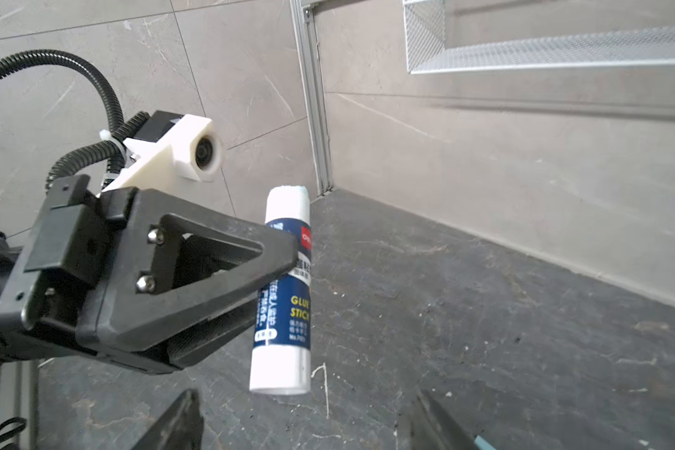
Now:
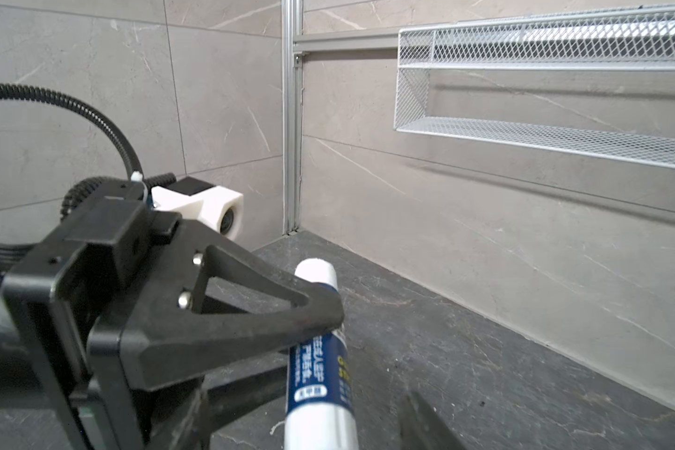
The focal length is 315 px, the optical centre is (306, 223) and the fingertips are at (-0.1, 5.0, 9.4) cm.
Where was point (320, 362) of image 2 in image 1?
[273, 307]
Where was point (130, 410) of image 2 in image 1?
[146, 363]
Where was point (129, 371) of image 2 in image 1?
[116, 346]
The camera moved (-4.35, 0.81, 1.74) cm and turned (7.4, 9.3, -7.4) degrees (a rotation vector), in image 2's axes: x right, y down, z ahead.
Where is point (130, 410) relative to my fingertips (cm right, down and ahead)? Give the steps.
Same point in image 1: (146, 363)
Lens distortion: small
Without the rotation = (146, 363) rotated by (-7.4, -9.3, 7.4) degrees = (37, 405)
Shift in x = 37 − 130 = -93 px
Pixels from centre = 37 − 306 = -269 px
Depth = (focal length × move right − pixels from centre × move ahead) ÷ shift = (315 × (-4.35) − (-269) × 1.74) ÷ (-93) = (-1370.25 − (-468.06)) ÷ (-93) = -902.19 ÷ (-93) = 9.7 cm
Right of the camera ≈ -5.4 cm
Down from the camera ≈ 5.4 cm
From the fingertips = (right, down, depth) − fingertips = (-5.4, 5.4, 9.7) − (-0.1, 5.0, 9.4) = (-5.3, 0.4, 0.3) cm
If I closed now, would that point be between the fingertips? no
